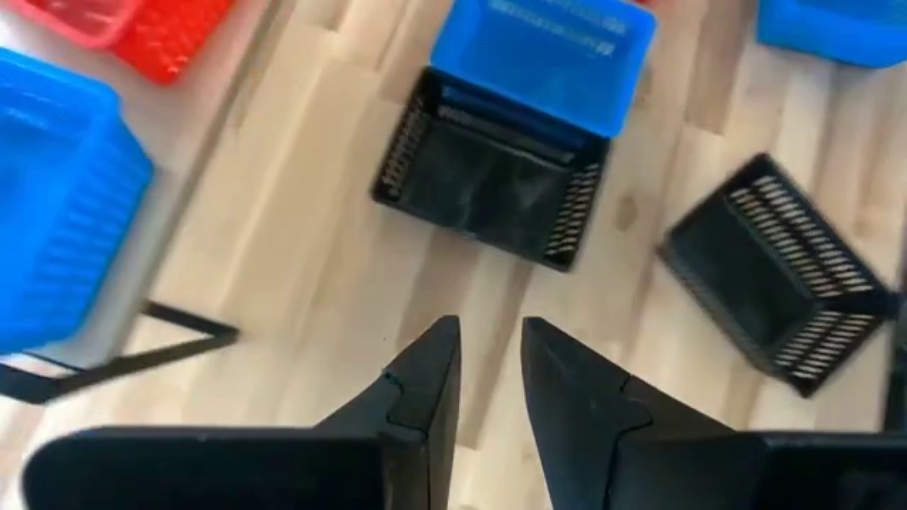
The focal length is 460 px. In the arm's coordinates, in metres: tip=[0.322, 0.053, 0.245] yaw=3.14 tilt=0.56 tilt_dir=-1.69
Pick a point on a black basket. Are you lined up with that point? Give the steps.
Black basket: at (492, 170)
Going straight down, the gripper lands at: (447, 349)
Offset right in the image: about 0.038 m
Offset up in the image: about 0.150 m
Image right, in the arm's axes = (cos(yaw), sin(yaw)) = (cos(3.14), sin(3.14)) = (-1.000, 0.002)
Image up, in the arm's axes = (-sin(yaw), cos(yaw)) = (-0.002, -1.000)
Move = offset right * image right + offset up * image up = 0.038 * (-1.000, 0.002) + 0.150 * (-0.002, -1.000) = (-0.038, -0.150) m
New position = tip + move = (0.322, 0.053) + (-0.038, -0.150) = (0.284, -0.097) m
Distance to move = sqrt((-0.038)^2 + (-0.150)^2) = 0.155 m
Lined up (within 0.02 m)? 0.155 >= 0.02, so no
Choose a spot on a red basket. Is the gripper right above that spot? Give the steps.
Red basket: at (152, 30)
Going straight down, the gripper lands at: (447, 349)
Offset right in the image: about -0.135 m
Offset up in the image: about 0.131 m
Image right, in the arm's axes = (cos(yaw), sin(yaw)) = (cos(3.14), sin(3.14)) = (-1.000, 0.002)
Image up, in the arm's axes = (-sin(yaw), cos(yaw)) = (-0.002, -1.000)
Move = offset right * image right + offset up * image up = -0.135 * (-1.000, 0.002) + 0.131 * (-0.002, -1.000) = (0.135, -0.131) m
New position = tip + move = (0.322, 0.053) + (0.135, -0.131) = (0.457, -0.078) m
Distance to move = sqrt(0.135^2 + (-0.131)^2) = 0.188 m
Lined up (within 0.02 m)? 0.188 >= 0.02, so no
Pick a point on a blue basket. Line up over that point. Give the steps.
Blue basket: at (77, 170)
Going straight down, the gripper lands at: (447, 349)
Offset right in the image: about -0.147 m
Offset up in the image: about 0.063 m
Image right, in the arm's axes = (cos(yaw), sin(yaw)) = (cos(3.14), sin(3.14)) = (-1.000, 0.002)
Image up, in the arm's axes = (-sin(yaw), cos(yaw)) = (-0.002, -1.000)
Move = offset right * image right + offset up * image up = -0.147 * (-1.000, 0.002) + 0.063 * (-0.002, -1.000) = (0.147, -0.063) m
New position = tip + move = (0.322, 0.053) + (0.147, -0.063) = (0.469, -0.010) m
Distance to move = sqrt(0.147^2 + (-0.063)^2) = 0.160 m
Lined up before moving (within 0.02 m)? 0.160 >= 0.02, so no
